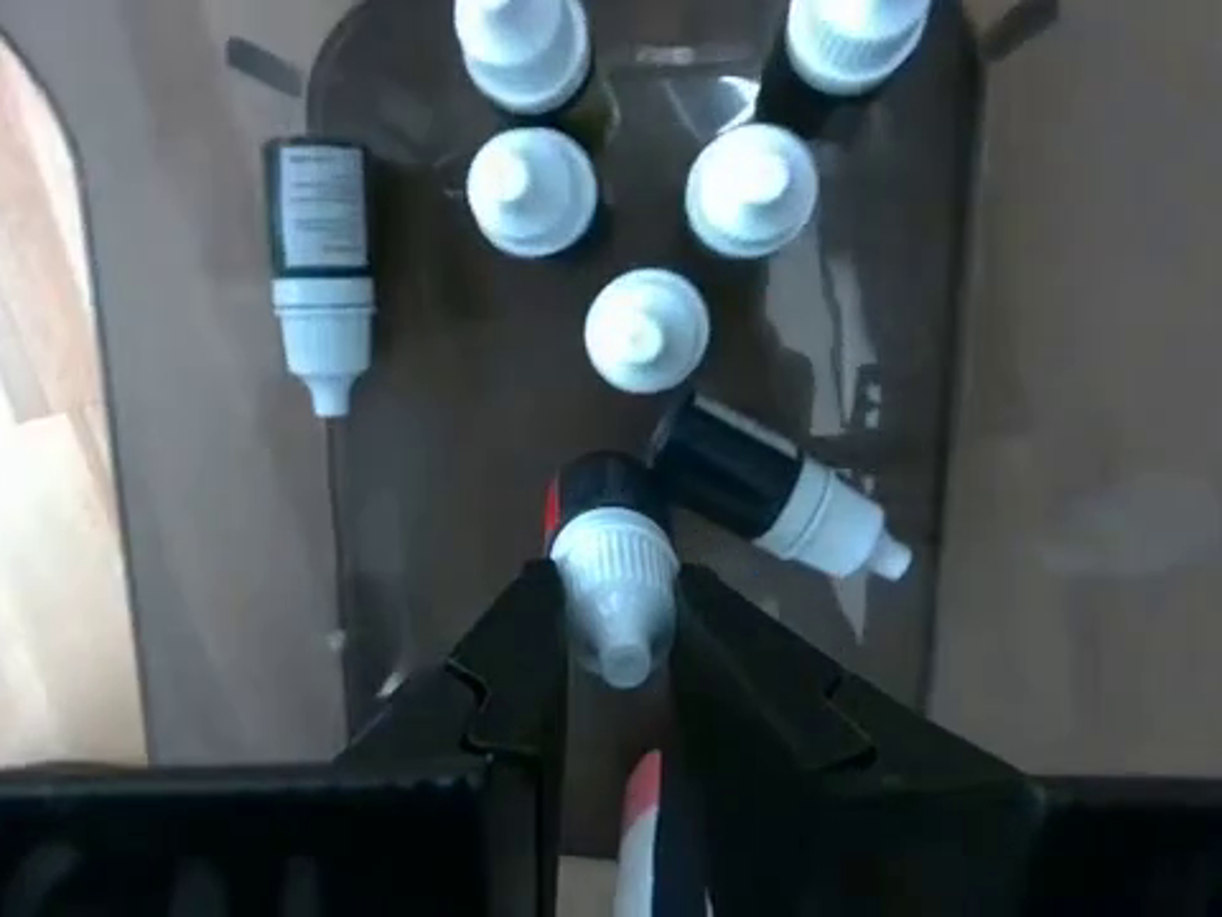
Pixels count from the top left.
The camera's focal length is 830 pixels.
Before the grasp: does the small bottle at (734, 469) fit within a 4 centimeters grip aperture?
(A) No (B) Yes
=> B
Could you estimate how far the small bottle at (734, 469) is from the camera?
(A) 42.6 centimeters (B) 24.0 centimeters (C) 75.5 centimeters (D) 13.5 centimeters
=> D
